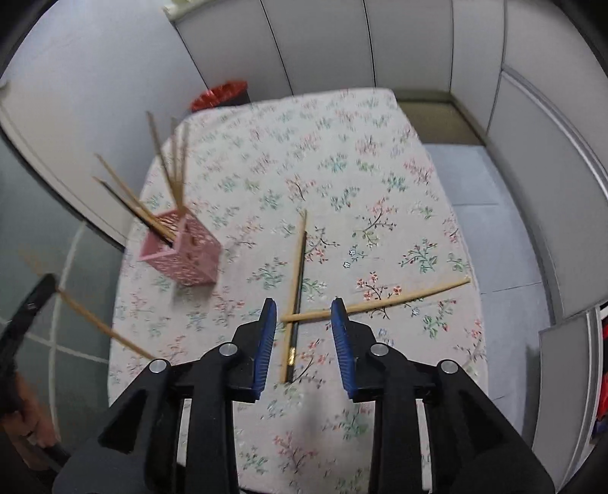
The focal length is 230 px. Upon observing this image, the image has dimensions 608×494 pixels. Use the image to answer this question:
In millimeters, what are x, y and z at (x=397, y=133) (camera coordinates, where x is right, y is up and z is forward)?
(177, 217, 381)

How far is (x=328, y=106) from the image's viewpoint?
46.7 centimetres

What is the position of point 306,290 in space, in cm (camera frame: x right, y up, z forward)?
(0.3, -5.2, 28.6)

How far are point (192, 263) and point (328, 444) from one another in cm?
27.0

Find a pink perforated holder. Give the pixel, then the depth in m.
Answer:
(182, 250), 0.251 m

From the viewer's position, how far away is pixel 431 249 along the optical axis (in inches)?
10.50

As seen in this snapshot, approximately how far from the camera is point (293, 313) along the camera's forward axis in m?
0.273

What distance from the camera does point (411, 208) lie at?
0.303 meters

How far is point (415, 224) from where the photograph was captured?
0.952 feet

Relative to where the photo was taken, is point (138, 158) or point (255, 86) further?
point (255, 86)

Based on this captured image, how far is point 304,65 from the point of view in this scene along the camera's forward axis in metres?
0.809

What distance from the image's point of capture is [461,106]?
770mm

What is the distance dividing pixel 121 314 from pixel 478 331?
566mm

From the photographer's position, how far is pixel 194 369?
67 mm

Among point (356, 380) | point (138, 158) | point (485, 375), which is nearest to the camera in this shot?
point (356, 380)

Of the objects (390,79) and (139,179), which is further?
(390,79)

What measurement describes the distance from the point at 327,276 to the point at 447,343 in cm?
16.7

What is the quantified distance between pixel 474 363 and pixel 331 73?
3.715 feet
